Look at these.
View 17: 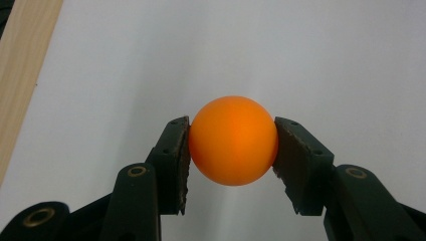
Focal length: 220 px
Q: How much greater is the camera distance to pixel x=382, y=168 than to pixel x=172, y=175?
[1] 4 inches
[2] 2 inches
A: 1
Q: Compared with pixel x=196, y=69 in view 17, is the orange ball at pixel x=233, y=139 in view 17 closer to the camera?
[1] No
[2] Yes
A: 2
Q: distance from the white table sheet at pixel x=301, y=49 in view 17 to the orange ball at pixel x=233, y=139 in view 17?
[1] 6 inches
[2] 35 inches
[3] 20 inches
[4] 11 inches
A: 1
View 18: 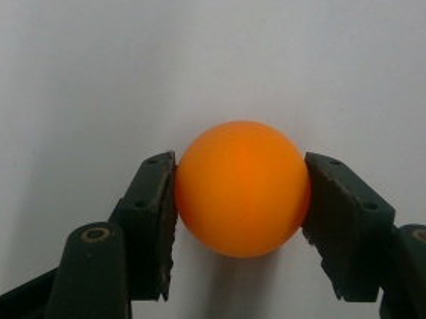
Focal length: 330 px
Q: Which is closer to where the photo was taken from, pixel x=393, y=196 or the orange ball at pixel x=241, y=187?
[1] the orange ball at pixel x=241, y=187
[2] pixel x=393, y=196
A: 1
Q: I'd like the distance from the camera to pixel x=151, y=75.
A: 6 inches.
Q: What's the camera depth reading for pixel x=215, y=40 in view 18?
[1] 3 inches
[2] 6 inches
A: 2
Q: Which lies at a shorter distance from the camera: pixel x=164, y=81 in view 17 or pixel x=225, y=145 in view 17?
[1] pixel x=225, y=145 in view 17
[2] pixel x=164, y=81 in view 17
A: 1
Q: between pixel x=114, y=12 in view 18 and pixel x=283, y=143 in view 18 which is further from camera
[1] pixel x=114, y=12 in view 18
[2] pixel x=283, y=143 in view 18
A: 1
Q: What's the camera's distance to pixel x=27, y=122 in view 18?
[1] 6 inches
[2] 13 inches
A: 1
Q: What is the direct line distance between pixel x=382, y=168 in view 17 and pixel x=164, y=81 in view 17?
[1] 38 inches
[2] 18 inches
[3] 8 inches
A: 3
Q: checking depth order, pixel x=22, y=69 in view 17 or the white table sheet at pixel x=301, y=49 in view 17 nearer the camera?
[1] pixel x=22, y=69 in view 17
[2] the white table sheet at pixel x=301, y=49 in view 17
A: 2
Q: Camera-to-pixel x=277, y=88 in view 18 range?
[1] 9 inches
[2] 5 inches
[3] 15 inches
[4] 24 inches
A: 2
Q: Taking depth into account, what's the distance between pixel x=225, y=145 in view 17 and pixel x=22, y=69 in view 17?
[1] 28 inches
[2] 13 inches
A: 2
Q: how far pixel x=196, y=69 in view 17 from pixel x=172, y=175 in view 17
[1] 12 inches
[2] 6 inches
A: 2
